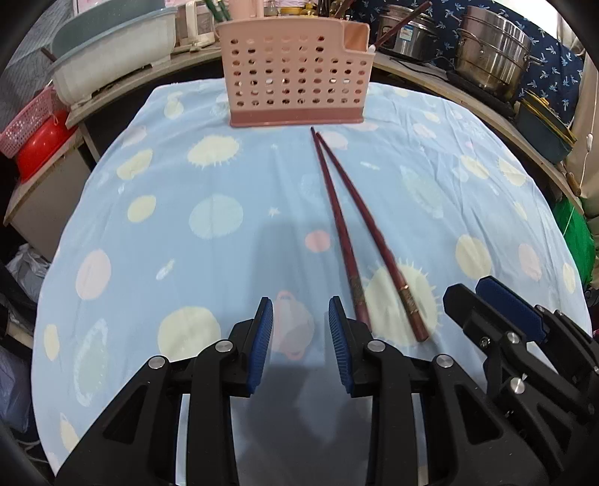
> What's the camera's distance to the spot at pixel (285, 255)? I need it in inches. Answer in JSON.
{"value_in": 6.4}
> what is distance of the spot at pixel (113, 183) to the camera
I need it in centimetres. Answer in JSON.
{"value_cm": 19.8}
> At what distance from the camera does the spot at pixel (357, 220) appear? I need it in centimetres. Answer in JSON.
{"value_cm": 18.1}
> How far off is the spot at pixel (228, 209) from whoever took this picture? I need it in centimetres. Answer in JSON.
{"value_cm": 18.4}
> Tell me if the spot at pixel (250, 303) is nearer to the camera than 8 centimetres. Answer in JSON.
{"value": false}
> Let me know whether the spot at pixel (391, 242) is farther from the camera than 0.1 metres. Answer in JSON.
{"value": true}
